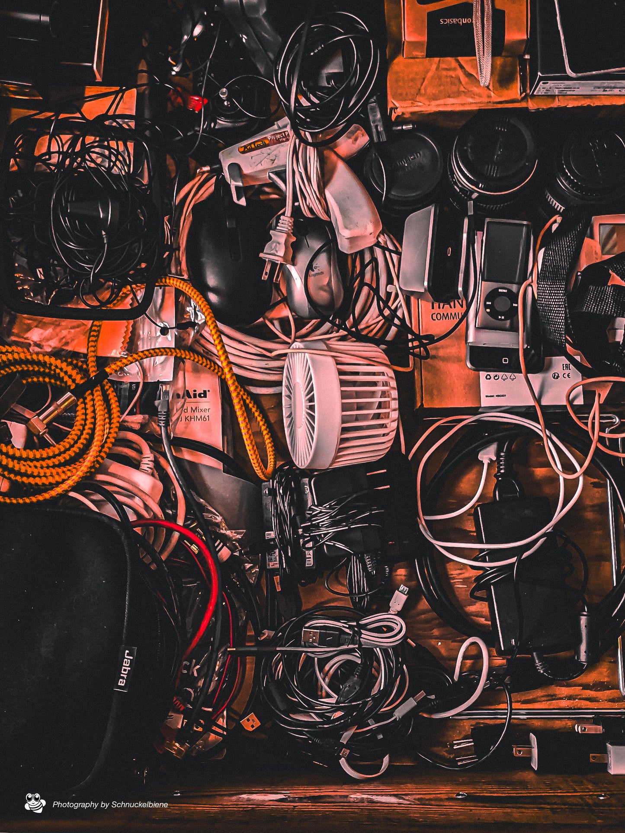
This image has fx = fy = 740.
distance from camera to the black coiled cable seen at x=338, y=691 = 54.3 cm
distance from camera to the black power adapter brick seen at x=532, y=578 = 53.4 cm
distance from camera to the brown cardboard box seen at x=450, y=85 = 51.2 cm
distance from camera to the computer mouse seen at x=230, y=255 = 55.1 cm
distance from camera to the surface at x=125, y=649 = 45.8 cm
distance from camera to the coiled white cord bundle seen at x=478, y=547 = 53.4 cm
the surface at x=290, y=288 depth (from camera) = 56.2 cm
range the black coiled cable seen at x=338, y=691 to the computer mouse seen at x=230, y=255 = 33.3 cm
